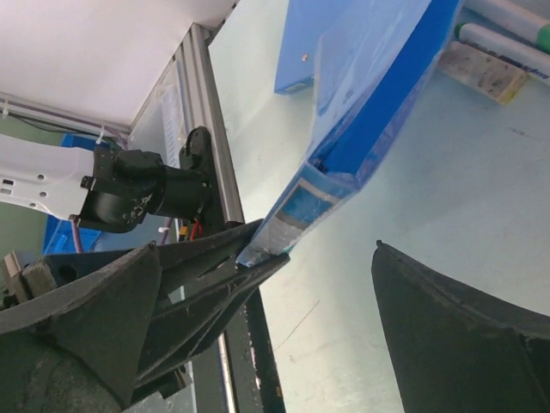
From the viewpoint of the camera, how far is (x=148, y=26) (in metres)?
0.594

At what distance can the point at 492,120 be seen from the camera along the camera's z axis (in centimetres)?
23.1

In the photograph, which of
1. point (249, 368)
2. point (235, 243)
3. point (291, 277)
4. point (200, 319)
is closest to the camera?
point (200, 319)

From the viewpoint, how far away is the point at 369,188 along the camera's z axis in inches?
11.58

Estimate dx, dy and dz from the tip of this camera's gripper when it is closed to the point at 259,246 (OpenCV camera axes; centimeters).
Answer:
(-0.4, 0.4, 4.9)

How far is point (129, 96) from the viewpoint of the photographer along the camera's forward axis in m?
0.707

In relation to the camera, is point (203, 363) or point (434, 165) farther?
point (203, 363)

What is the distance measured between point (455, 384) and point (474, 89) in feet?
0.677

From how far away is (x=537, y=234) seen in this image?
0.671ft

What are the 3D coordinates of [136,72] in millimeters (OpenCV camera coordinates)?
(-251, -242, 665)

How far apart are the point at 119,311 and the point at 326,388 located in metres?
0.239

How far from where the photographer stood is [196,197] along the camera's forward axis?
453 millimetres

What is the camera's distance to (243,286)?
0.195 m

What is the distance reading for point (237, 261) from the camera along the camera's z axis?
22.1cm

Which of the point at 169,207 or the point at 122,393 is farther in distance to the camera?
the point at 169,207

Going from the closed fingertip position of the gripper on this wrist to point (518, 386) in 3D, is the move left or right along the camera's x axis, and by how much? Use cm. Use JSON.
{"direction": "right", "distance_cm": 4.6}

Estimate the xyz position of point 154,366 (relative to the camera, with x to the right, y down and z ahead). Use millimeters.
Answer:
(-52, 69, 159)

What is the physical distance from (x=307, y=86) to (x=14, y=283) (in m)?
0.296

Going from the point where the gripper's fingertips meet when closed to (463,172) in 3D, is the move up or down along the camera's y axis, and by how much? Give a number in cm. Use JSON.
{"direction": "up", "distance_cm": 3.9}

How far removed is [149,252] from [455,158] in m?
0.205

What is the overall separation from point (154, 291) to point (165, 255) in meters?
0.046

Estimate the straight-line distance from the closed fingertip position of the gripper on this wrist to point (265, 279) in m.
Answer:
0.074

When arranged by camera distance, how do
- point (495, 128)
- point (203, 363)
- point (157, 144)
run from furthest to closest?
point (157, 144) → point (203, 363) → point (495, 128)

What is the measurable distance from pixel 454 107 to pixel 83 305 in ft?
0.825

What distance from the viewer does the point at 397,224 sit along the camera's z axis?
0.889 ft

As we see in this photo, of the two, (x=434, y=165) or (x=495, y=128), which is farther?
(x=434, y=165)

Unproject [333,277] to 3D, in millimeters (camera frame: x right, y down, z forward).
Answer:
(48, 59, 309)
